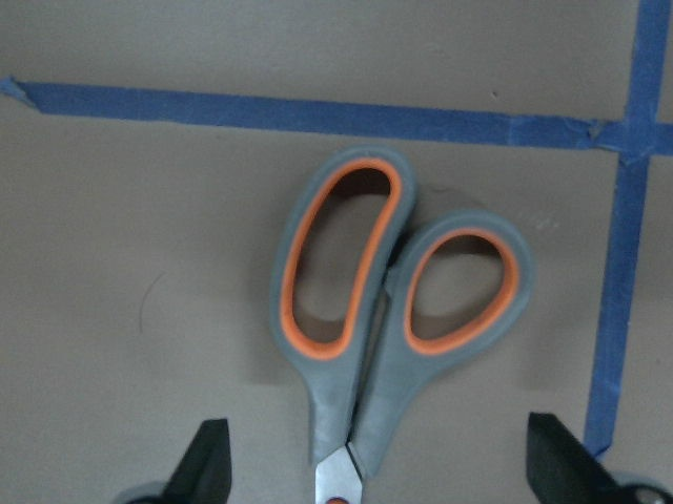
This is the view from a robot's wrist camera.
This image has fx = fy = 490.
Prompt: For my depth test, please say which of the point at (x=502, y=244) and the point at (x=570, y=485) is the farther object.
Response: Looks like the point at (x=502, y=244).

Prompt: Measure the point at (x=502, y=244) to the point at (x=570, y=485), straight line.
Response: 0.068 m or so.

Prompt: Estimate the distance from the camera to the point at (x=467, y=182).
Response: I'd say 0.156 m.

